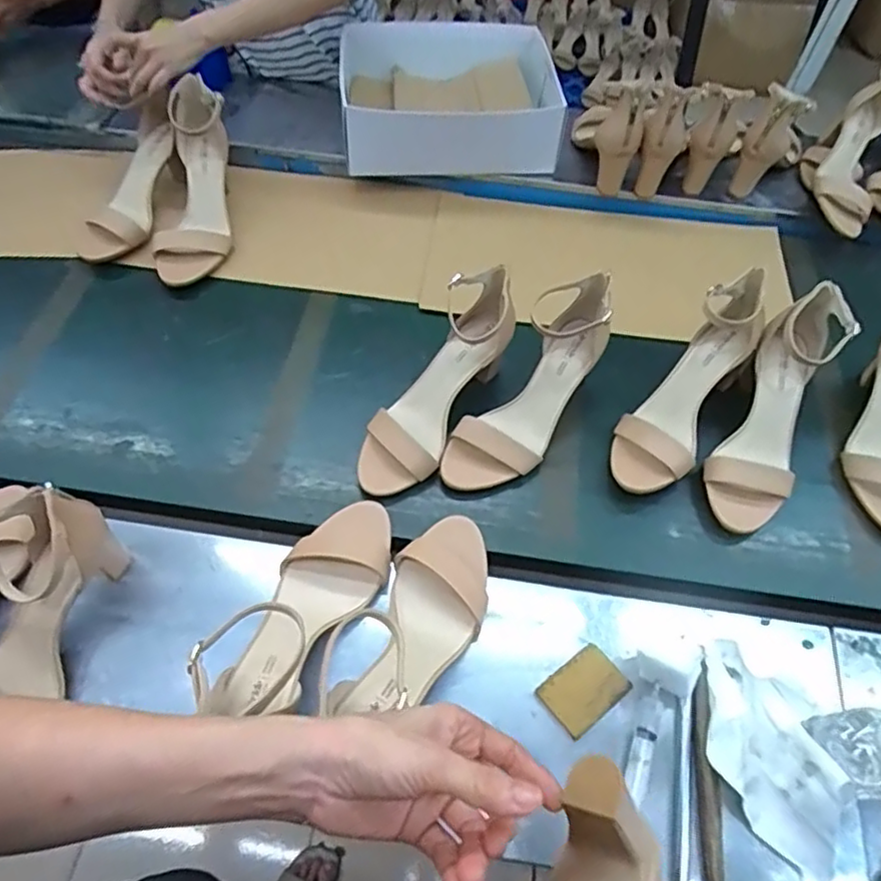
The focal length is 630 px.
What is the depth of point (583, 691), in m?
0.557
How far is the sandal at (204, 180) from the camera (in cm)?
87.2
